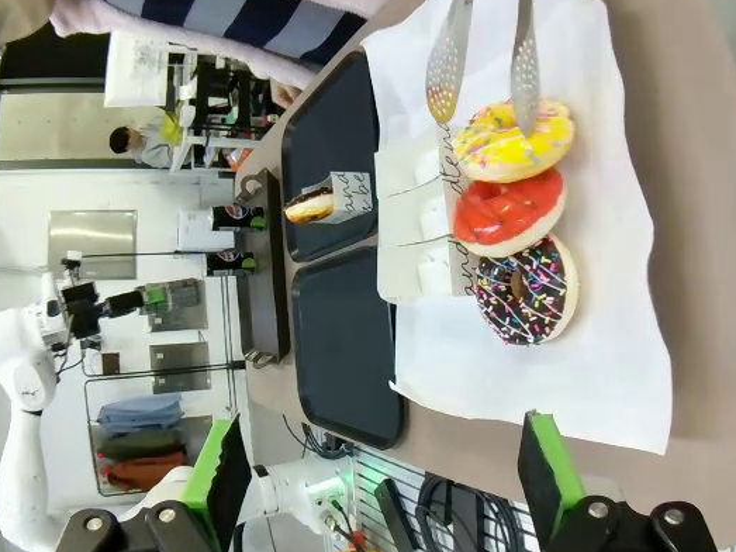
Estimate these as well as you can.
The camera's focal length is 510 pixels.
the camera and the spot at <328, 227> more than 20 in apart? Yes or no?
Yes.
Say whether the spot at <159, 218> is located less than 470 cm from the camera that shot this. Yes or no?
Yes.
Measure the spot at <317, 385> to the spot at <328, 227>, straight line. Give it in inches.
Around 9.7 in.
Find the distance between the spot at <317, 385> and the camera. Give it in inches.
Around 31.0 in.
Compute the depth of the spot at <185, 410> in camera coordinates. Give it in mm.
Around 3587 mm.
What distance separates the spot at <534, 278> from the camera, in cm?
Around 37.0 cm.
